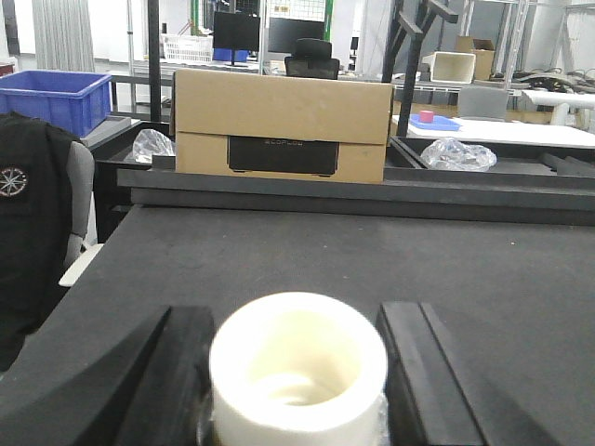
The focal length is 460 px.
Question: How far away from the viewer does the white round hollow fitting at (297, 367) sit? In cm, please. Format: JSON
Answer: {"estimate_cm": 10.1}

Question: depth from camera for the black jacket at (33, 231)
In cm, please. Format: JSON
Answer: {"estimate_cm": 103.1}

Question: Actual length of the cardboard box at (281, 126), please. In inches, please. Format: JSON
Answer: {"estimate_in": 17.9}

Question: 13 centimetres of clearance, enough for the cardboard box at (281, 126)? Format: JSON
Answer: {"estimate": false}

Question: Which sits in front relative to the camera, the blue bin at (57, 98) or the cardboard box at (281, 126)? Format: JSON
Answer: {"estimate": "cardboard box"}

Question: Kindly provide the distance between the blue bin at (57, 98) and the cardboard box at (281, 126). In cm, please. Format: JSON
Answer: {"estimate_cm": 81.0}

